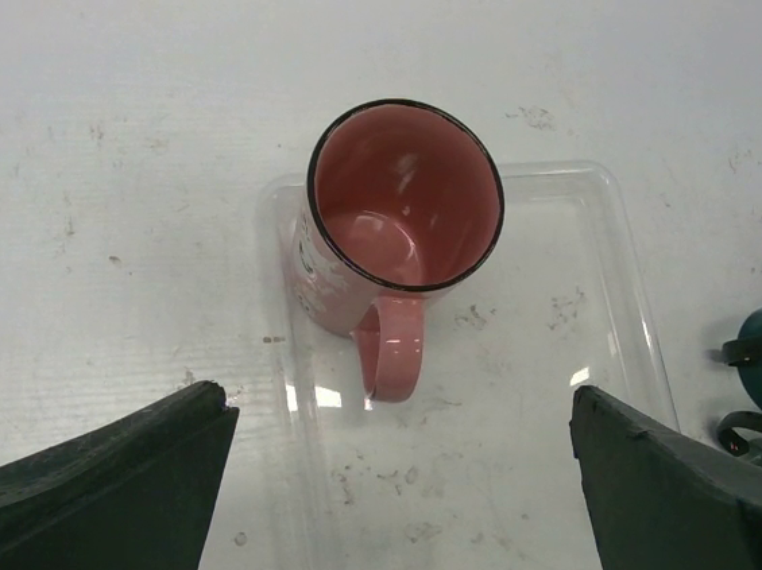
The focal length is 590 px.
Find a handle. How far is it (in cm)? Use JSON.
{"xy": [386, 333], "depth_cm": 24.0}
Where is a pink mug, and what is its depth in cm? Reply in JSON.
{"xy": [402, 212], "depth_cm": 34.5}
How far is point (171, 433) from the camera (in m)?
0.115
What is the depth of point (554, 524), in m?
0.361
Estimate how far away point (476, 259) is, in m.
0.252
